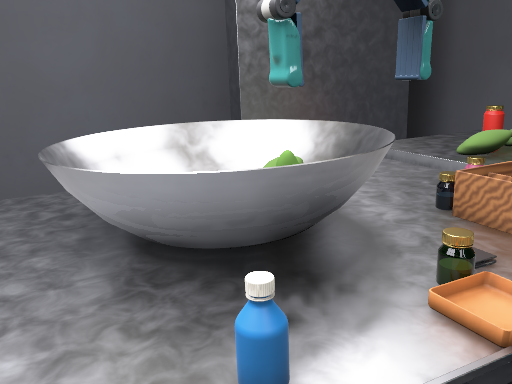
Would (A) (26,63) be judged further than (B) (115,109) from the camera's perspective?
No

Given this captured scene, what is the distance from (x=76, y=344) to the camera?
23.89 inches

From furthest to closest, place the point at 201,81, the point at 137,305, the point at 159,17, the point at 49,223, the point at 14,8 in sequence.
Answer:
1. the point at 201,81
2. the point at 159,17
3. the point at 14,8
4. the point at 49,223
5. the point at 137,305

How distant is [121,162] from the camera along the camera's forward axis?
1264 millimetres

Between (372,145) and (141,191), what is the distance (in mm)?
621

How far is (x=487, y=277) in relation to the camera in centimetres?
71.0

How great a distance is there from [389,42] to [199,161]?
1727 millimetres

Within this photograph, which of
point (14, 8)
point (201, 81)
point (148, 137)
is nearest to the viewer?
point (148, 137)

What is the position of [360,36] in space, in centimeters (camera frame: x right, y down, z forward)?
(58.5, -87.1, 251.6)

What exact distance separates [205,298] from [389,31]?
233.6 cm

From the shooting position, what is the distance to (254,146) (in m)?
1.423

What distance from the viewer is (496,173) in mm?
1097

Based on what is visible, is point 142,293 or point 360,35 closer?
point 142,293

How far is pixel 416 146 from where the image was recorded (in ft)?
5.871

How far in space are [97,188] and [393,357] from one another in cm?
53.4

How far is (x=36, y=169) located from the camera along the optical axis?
2574 mm

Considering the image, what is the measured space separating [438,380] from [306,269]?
0.338m

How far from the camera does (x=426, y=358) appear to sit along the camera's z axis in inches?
21.58

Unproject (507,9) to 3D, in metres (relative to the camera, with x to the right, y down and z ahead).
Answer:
(1.486, -1.079, 2.655)

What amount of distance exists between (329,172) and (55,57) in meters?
2.246

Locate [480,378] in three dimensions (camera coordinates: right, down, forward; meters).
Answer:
(0.271, 0.225, 0.542)

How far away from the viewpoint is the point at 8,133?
2.475m

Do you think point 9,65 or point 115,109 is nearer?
point 9,65
